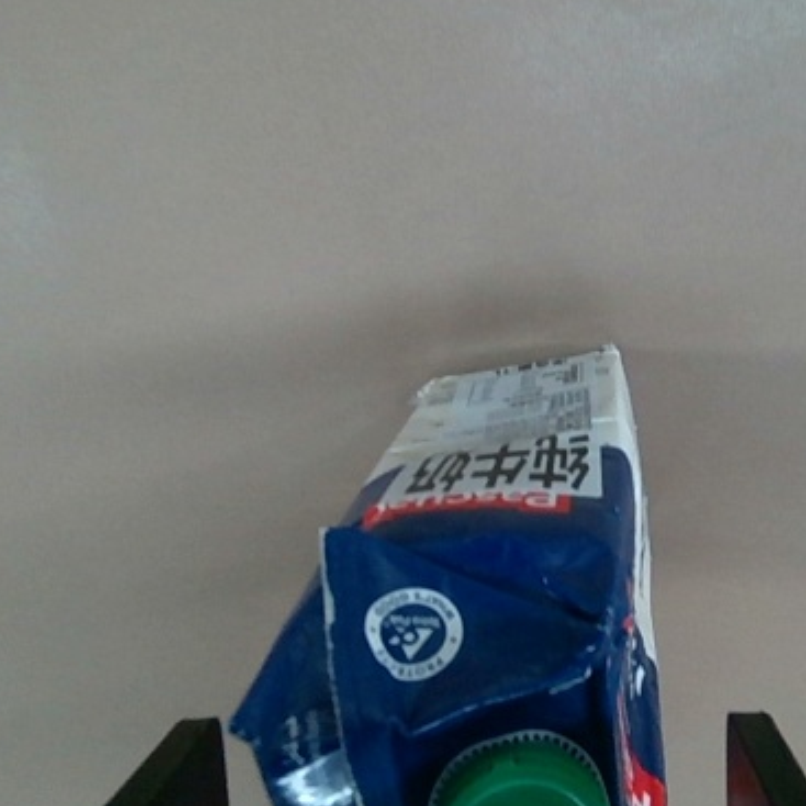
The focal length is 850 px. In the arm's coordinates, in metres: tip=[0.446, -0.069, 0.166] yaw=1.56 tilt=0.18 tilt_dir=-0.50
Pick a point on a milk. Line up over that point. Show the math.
Milk: at (486, 616)
Where the gripper would land: (476, 727)
Offset right in the image ≈ 0.004 m
Offset up in the image ≈ 0.026 m
Image right, in the arm's axes = (cos(yaw), sin(yaw)) = (cos(1.56), sin(1.56)) = (0.011, 1.000)
Image up, in the arm's axes = (-sin(yaw), cos(yaw)) = (-1.000, 0.011)
Move = offset right × image right + offset up × image up = 0.004 × (0.011, 1.000) + 0.026 × (-1.000, 0.011) = (-0.026, 0.004) m
Goal = tip + move = (0.446, -0.069) + (-0.026, 0.004) = (0.420, -0.065) m
Distance to move = √((-0.026)² + 0.004²) = 0.026 m
Already lined up (within 0.02 m)? 0.026 ≥ 0.02, so no
